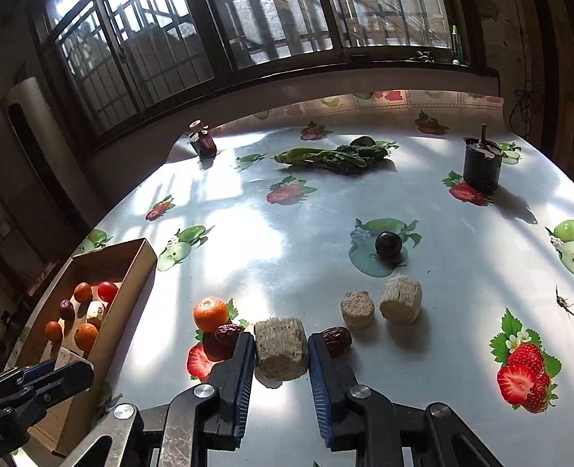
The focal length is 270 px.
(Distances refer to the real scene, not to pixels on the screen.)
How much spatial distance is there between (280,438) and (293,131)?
2.011ft

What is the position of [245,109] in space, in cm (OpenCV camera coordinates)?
(-20.6, -64.5, 126.0)

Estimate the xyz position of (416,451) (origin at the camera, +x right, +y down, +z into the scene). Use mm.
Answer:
(41, 64, 54)

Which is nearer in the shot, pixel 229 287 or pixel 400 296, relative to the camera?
pixel 400 296

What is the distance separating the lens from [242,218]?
37.0cm

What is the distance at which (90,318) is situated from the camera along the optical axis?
250 millimetres

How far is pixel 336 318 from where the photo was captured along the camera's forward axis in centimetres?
21.3

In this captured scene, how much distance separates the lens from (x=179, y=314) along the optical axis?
0.258m

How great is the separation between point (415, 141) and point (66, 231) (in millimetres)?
2205

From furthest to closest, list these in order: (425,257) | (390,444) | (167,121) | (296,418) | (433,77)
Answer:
1. (167,121)
2. (433,77)
3. (425,257)
4. (296,418)
5. (390,444)

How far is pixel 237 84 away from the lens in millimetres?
1188

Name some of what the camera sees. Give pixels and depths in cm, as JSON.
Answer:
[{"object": "dark plum", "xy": [389, 245], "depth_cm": 24.4}, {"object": "fruit-print table", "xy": [282, 240], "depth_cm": 30.9}, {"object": "small dark jar", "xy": [205, 142], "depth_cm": 65.1}, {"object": "black cylinder", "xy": [482, 167], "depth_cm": 28.2}]

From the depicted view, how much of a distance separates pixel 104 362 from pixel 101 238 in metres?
0.332

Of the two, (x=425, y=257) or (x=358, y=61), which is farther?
(x=358, y=61)

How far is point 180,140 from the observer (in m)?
0.719

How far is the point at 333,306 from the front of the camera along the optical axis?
0.223m

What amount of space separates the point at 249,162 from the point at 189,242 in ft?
0.805

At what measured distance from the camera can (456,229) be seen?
10.12 inches
